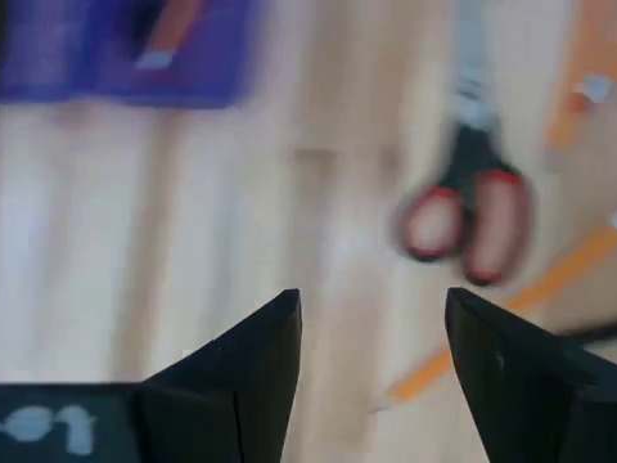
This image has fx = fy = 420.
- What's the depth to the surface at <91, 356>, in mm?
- About 337 millimetres.
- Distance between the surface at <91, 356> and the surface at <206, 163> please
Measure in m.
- About 0.177 metres.
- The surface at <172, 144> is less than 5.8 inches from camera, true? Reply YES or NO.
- NO.
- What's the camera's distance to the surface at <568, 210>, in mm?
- About 224 millimetres.
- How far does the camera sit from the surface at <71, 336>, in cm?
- About 34.7 centimetres.
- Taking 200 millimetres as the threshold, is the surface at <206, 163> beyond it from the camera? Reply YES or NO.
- YES.
